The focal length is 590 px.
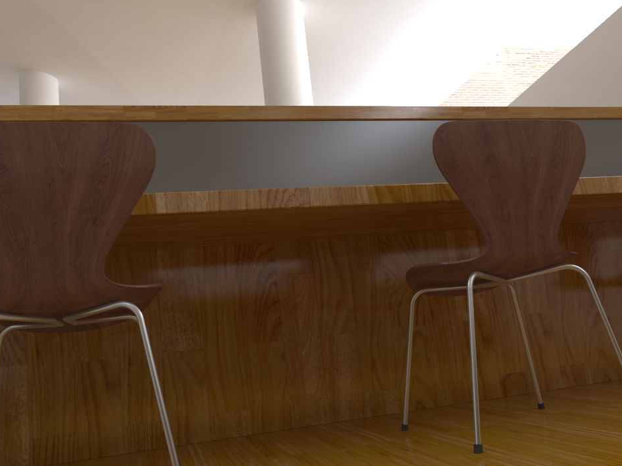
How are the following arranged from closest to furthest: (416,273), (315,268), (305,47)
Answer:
(416,273) → (315,268) → (305,47)

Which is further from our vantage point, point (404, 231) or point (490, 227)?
point (404, 231)

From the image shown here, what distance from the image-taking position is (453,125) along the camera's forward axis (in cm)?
128

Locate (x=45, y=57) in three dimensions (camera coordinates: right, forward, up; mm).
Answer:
(-2922, 6497, 1940)

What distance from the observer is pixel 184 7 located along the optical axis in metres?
5.44

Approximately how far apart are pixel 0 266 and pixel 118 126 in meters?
0.32

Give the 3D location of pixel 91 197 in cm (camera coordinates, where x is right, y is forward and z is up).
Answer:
(-40, 106, 6)

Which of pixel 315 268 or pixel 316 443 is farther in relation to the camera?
pixel 315 268

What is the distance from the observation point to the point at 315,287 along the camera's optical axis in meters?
1.81

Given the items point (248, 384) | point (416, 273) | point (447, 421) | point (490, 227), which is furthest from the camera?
point (248, 384)

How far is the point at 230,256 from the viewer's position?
177 centimetres

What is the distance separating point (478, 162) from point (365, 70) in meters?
5.55

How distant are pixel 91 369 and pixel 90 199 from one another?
73 centimetres

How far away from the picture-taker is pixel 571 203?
169cm

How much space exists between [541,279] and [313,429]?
0.96 meters

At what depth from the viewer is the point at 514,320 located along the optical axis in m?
1.97

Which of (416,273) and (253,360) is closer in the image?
(416,273)

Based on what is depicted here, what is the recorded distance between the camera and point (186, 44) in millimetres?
6102

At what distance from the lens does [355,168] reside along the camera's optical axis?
1.98m

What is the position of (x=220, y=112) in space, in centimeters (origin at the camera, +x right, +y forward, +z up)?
(-29, 189, 39)

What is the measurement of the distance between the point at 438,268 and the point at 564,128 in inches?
17.1

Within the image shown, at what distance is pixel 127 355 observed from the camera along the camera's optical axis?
164 cm

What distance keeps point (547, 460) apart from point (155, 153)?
90 centimetres
